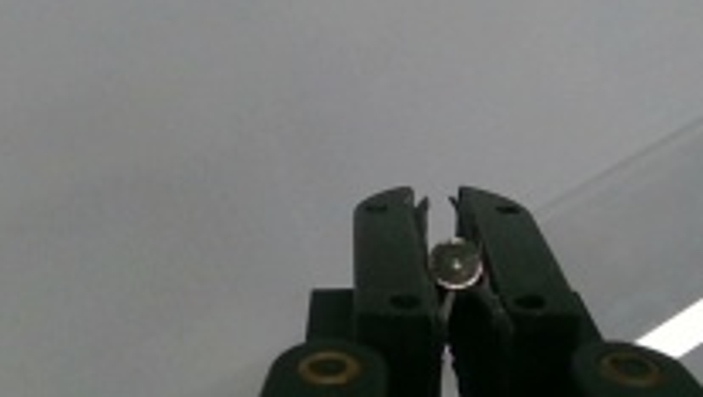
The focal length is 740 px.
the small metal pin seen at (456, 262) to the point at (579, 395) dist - 2.6 cm
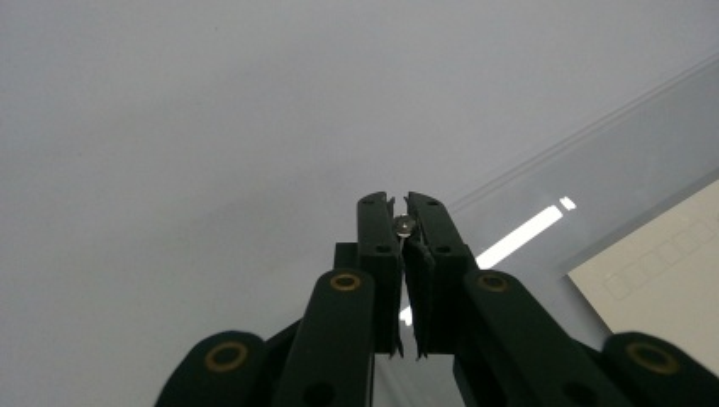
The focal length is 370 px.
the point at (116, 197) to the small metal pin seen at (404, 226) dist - 13.2 cm
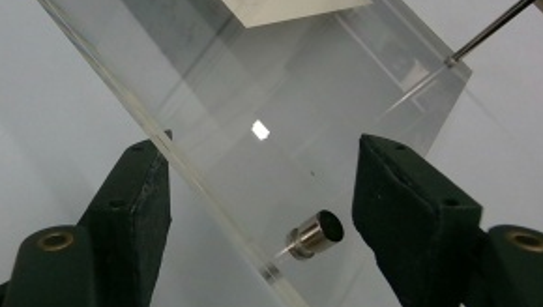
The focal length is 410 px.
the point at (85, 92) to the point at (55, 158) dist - 3.0 cm
